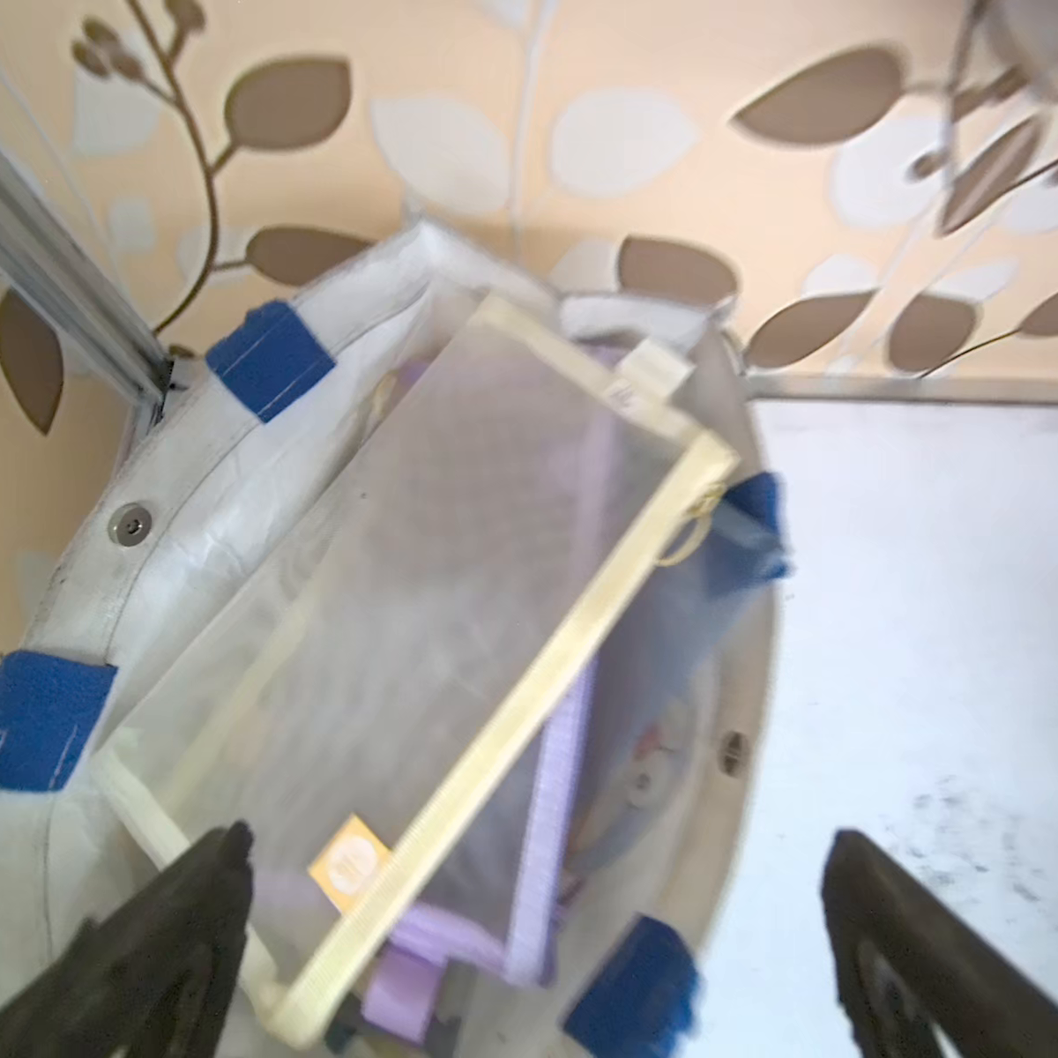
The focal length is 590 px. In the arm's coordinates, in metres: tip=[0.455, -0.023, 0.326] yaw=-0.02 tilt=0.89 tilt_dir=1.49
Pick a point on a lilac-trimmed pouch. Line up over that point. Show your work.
Lilac-trimmed pouch: at (550, 807)
Where the gripper would land: (513, 836)
Gap right in the picture: about 0.013 m
Gap up in the picture: about 0.008 m
Picture right, in the arm's axes = (cos(yaw), sin(yaw)) = (cos(-0.02), sin(-0.02)) = (1.000, -0.020)
Picture up, in the arm's axes = (-sin(yaw), cos(yaw)) = (0.020, 1.000)
Move = gap right * picture right + gap up * picture up = 0.013 * (1.000, -0.020) + 0.008 * (0.020, 1.000) = (0.013, 0.008) m
Goal = tip + move = (0.455, -0.023) + (0.013, 0.008) = (0.468, -0.015) m
Length of the move = sqrt(0.013^2 + 0.008^2) = 0.015 m
Lined up already (within 0.02 m)? 0.015 < 0.02, so yes
